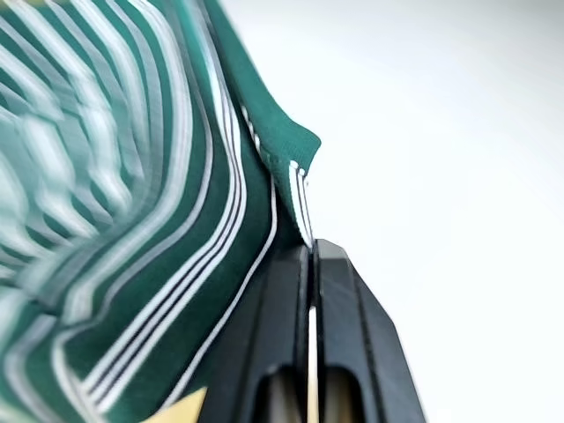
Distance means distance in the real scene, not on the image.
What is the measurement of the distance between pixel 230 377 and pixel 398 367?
1.38 inches

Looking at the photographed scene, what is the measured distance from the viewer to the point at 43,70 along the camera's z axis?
7.60 inches

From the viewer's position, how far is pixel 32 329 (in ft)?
0.497

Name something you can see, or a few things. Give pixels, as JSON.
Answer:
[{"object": "T-shirt", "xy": [133, 221]}]

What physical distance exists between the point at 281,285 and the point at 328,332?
1.6 centimetres

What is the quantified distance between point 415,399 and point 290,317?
2.9cm

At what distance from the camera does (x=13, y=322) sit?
0.495 feet

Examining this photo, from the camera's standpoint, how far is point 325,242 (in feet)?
0.281

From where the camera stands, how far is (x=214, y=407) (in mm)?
50

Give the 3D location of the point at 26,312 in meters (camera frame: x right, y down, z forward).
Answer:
(-0.155, 0.051, 0.158)

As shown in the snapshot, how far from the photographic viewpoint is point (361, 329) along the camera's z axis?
0.061m

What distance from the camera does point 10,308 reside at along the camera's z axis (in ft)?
0.509

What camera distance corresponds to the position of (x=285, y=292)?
0.067 m

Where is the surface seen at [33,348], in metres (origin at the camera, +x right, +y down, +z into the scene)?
(-0.139, 0.066, 0.144)
